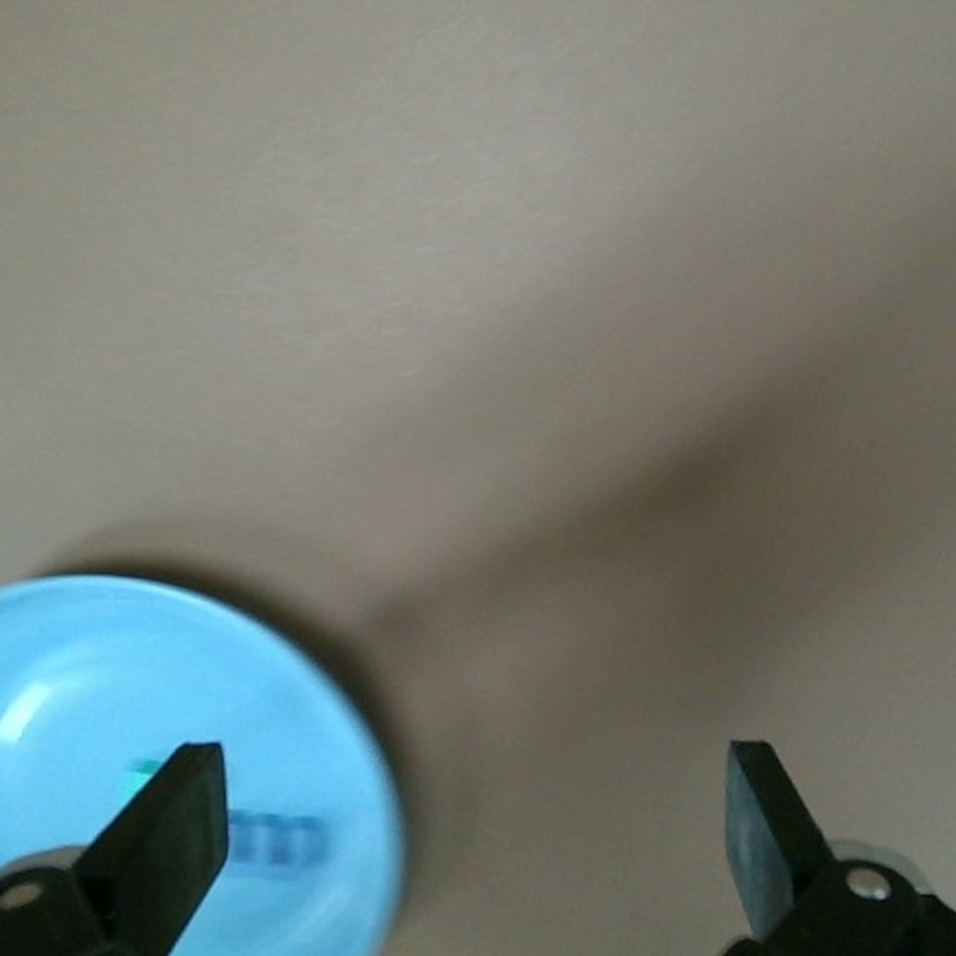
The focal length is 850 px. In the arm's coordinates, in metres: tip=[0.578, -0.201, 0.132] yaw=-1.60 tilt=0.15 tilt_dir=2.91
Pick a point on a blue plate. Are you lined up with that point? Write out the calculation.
Blue plate: at (27, 709)
Going straight down, the gripper lands at: (514, 525)
Error right in the image ≈ -0.183 m
Error up in the image ≈ -0.067 m
Image right, in the arm's axes = (cos(yaw), sin(yaw)) = (cos(-1.60), sin(-1.60)) = (-0.029, -1.000)
Image up, in the arm's axes = (-sin(yaw), cos(yaw)) = (1.000, -0.029)
Move = error right × image right + error up × image up = -0.183 × (-0.029, -1.000) + (-0.067) × (1.000, -0.029) = (-0.062, 0.185) m
Goal = tip + move = (0.578, -0.201) + (-0.062, 0.185) = (0.516, -0.016) m
Distance to move = √((-0.062)² + 0.185²) = 0.195 m
Lined up (within 0.02 m)? 0.195 ≥ 0.02, so no
